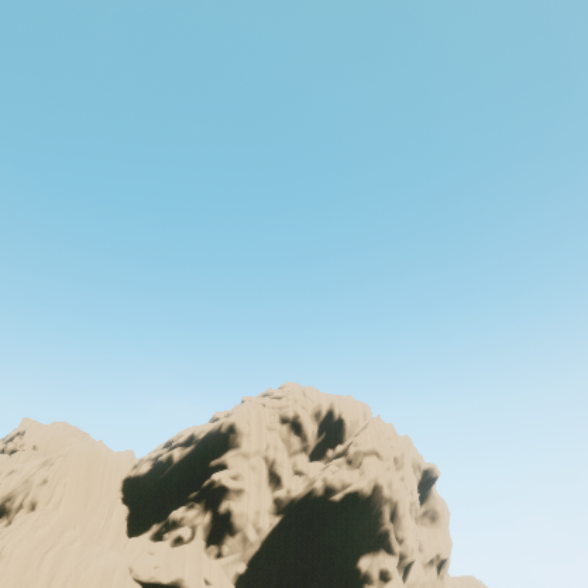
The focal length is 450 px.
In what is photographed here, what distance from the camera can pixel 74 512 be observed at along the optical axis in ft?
139

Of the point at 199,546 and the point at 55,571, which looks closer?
the point at 55,571

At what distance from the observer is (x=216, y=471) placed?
4776 cm

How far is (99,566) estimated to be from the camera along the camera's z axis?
35266 mm

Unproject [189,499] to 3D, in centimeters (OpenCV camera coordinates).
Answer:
(-1072, 2132, 4631)

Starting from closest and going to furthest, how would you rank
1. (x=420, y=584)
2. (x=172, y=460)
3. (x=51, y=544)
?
(x=51, y=544) → (x=172, y=460) → (x=420, y=584)

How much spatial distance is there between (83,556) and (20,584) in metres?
5.06

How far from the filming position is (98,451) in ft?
162

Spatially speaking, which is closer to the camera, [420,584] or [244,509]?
[244,509]

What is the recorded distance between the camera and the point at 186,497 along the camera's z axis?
46634mm

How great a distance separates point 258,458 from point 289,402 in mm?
7842

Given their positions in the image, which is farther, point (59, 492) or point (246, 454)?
point (246, 454)

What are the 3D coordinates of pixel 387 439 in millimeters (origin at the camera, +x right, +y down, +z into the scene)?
(11510, 18639, 57601)

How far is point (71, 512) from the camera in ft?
138

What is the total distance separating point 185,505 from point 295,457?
13.0m

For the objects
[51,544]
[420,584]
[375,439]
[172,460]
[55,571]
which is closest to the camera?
[55,571]

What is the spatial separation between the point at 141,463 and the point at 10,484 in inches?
532

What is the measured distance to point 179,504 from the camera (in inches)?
1835

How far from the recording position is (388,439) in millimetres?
57703

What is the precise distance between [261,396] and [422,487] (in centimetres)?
2741

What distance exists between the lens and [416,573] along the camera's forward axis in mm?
62974

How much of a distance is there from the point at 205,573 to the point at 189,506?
594 cm

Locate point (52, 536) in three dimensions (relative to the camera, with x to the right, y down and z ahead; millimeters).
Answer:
(-20122, 20469, 37533)
